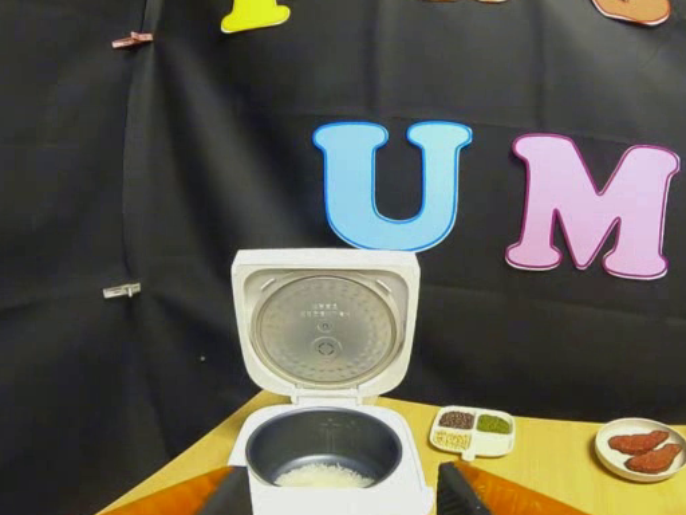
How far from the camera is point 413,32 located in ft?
2.580

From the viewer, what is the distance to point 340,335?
57.3 cm

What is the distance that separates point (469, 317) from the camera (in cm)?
85.9

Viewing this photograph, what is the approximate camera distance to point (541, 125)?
0.753m

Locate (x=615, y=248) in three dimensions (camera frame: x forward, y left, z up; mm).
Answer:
(746, -553, 27)

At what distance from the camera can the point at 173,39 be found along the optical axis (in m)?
0.921

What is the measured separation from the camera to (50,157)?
78.6 cm

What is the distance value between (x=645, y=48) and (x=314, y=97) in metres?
0.751

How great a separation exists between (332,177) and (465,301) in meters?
0.404

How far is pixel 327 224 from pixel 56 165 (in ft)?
2.134

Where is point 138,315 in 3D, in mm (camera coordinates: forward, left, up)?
(1035, 541, -170)

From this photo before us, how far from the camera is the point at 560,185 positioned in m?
0.763

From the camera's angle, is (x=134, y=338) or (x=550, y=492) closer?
(x=550, y=492)

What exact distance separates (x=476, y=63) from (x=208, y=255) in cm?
78.3

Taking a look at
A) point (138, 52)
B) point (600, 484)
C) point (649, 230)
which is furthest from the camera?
point (138, 52)

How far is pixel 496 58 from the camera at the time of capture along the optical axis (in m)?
0.752

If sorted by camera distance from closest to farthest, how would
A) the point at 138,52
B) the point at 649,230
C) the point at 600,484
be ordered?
the point at 600,484, the point at 649,230, the point at 138,52

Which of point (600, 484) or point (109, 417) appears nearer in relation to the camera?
point (600, 484)

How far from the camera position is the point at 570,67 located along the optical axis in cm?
70.7

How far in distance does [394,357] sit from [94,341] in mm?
779

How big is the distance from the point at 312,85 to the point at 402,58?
204mm

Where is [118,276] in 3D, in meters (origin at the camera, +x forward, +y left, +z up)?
(0.994, 0.575, -0.051)
